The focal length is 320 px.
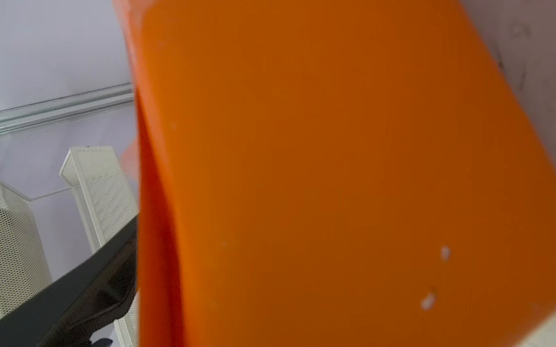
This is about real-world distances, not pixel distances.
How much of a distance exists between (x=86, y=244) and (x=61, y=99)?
28.6 cm

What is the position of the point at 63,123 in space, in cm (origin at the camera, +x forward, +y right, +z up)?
(68.7, -44.5, 9.4)

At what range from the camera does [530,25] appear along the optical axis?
0.079 m

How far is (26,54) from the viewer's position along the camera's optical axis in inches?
22.20

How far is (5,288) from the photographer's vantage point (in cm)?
45.8

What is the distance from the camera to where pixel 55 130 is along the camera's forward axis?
680 millimetres

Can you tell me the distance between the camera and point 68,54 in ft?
1.963

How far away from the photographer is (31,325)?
121 millimetres

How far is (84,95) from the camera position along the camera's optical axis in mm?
695

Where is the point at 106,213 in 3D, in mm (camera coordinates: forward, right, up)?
(523, -276, -61)

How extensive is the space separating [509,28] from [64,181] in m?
0.751

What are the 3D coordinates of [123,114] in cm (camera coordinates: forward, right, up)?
(72.6, -33.8, 11.9)

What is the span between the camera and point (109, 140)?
2.301 feet

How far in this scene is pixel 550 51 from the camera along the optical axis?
0.252 ft
